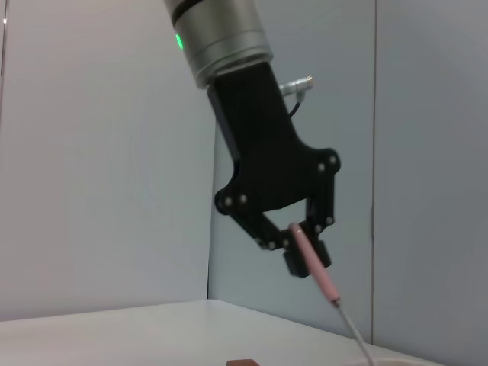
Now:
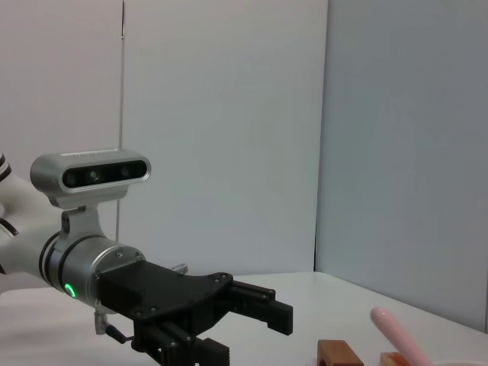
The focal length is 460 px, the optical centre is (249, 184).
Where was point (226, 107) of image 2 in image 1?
[118, 130]
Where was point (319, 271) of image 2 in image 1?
[212, 298]
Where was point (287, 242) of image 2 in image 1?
[181, 271]
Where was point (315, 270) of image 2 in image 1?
[208, 297]
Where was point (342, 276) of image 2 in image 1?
[236, 302]
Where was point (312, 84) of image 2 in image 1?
[205, 113]
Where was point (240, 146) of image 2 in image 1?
[133, 171]
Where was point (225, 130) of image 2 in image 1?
[117, 154]
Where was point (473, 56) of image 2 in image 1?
[353, 93]
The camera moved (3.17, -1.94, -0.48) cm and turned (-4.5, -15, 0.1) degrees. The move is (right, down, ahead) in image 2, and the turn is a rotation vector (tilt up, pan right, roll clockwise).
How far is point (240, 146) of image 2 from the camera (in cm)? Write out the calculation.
Same point in image 1: (133, 171)
Lens distortion: small
Corrected for the turn = (133, 171) rotated by (4.5, 15, -0.1) degrees = (256, 136)
Parallax in x = 256 - 240 = 16 px
Pixels from centre = 256 - 249 = 7 px
Depth = (focal length · move right - pixels from centre · move ahead) / parallax = (460 · 3.17 - 7 · (-0.48)) / 16 = (1458.2 - (-3.36)) / 16 = 1461.56 / 16 = 91.3 cm
